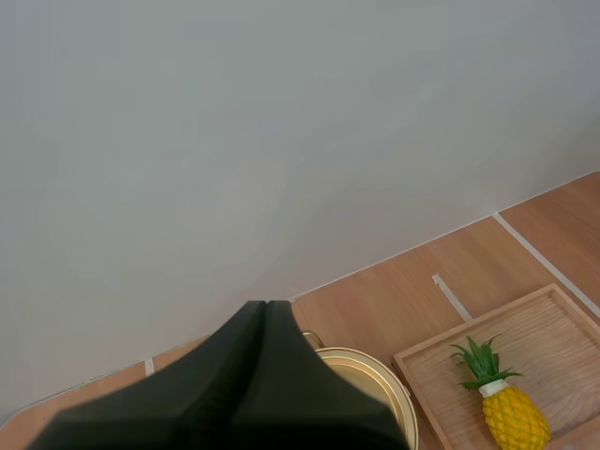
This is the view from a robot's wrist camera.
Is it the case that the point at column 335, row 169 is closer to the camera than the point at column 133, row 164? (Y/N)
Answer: N
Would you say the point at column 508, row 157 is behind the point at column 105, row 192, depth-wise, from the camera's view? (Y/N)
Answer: Y
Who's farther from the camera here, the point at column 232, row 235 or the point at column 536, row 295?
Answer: The point at column 536, row 295
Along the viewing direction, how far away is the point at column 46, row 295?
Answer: 15.0 inches
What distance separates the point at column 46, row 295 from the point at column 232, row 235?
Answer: 8.0 inches
